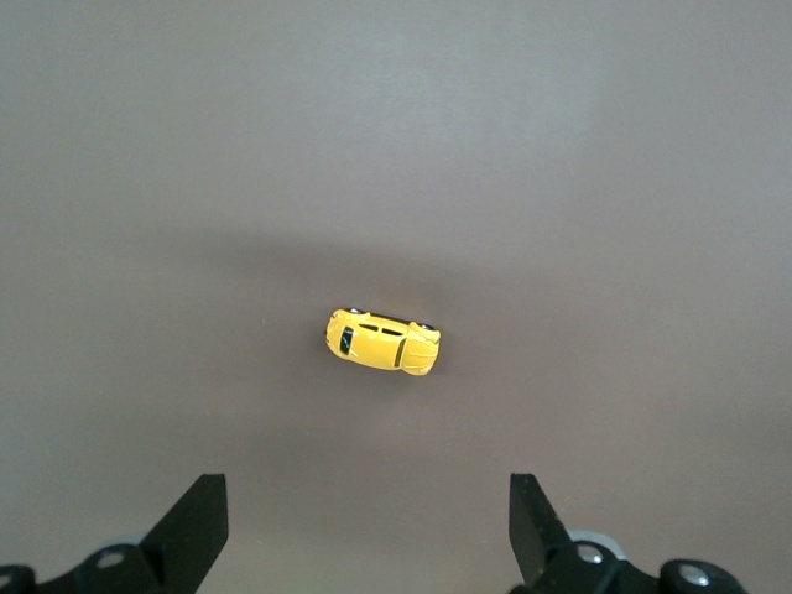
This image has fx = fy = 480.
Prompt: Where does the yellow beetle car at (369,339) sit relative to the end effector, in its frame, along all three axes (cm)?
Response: Left 1.6 cm; up 0.8 cm; forward 25.1 cm

